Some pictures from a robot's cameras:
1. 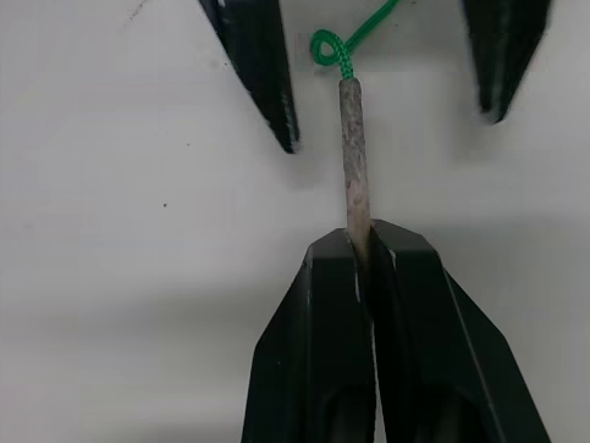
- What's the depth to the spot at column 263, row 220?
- 11 centimeters
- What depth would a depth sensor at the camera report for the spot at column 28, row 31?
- 13 centimeters
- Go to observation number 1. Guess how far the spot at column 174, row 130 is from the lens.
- 12 centimeters
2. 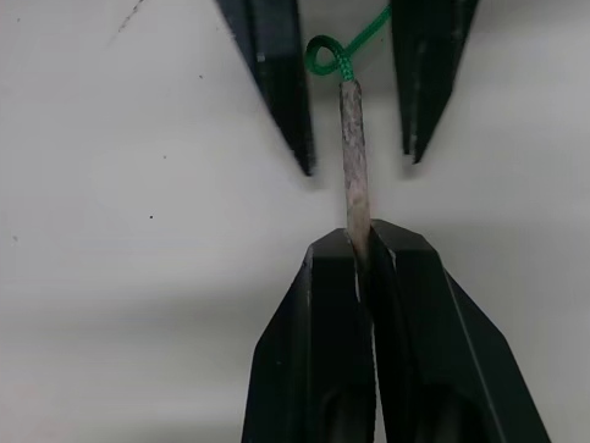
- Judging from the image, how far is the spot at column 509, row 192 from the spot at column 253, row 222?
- 6 centimeters
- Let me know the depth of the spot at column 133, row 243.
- 12 centimeters
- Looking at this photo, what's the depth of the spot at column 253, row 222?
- 11 centimeters
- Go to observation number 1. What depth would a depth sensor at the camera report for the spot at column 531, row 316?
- 10 centimeters
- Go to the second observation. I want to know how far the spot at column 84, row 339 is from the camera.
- 11 centimeters
